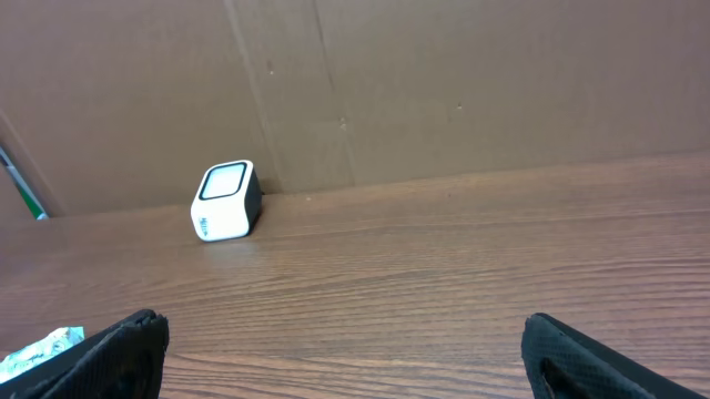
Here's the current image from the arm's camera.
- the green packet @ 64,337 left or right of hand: left
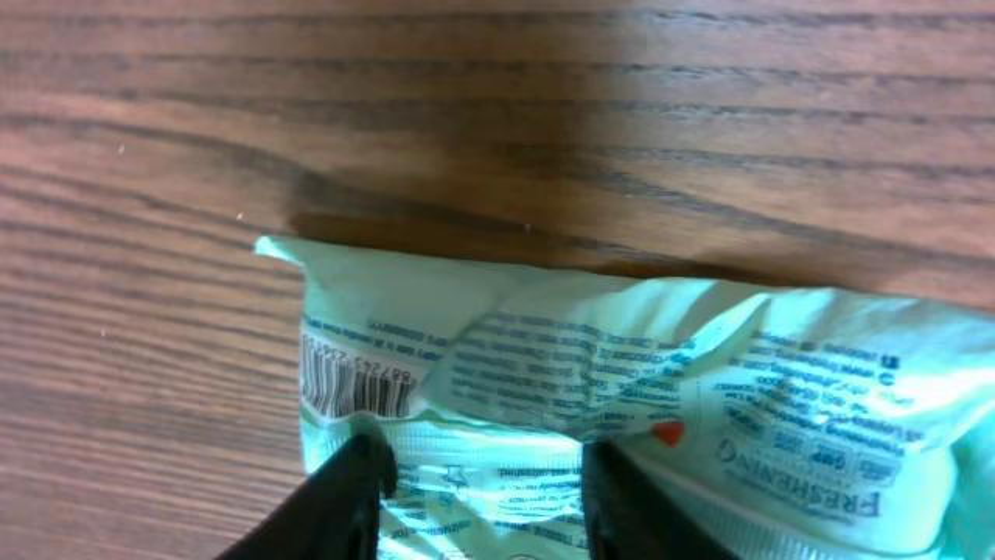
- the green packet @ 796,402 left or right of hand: right
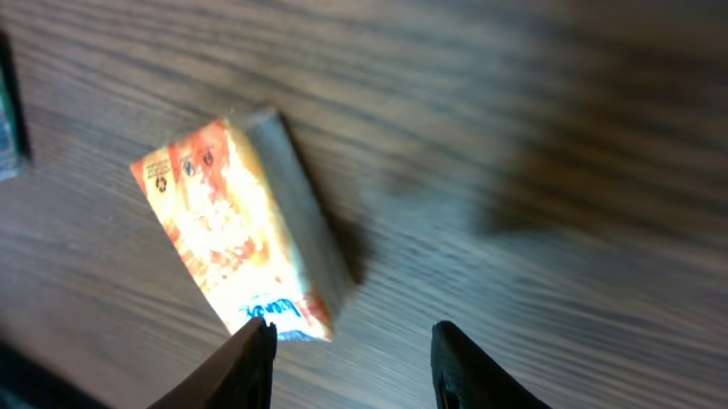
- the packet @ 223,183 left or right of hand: left
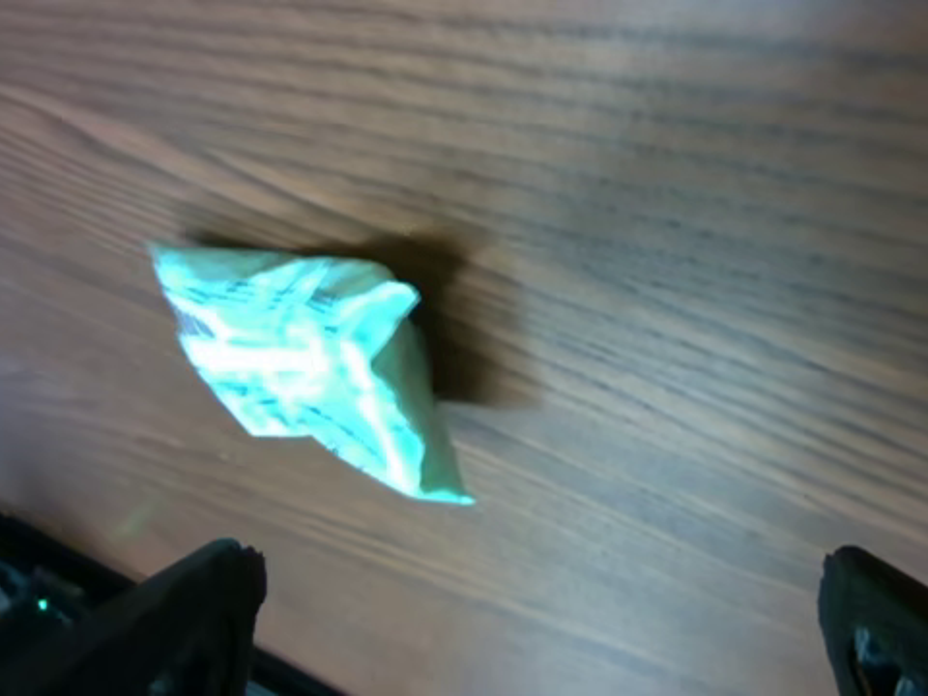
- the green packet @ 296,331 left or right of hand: left
